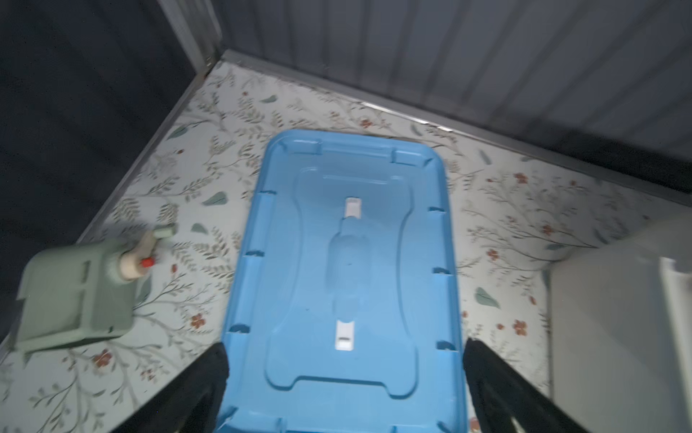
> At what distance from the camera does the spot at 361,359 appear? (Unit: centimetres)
Somewhere near 25.4 centimetres.
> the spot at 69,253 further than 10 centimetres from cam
Yep
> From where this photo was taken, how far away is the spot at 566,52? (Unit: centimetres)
Close to 28.6 centimetres.
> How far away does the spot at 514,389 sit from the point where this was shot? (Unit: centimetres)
Depth: 7.0 centimetres.
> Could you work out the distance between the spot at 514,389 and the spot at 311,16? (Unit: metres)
Somewhere around 0.426 metres.
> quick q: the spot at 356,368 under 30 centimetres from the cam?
Yep
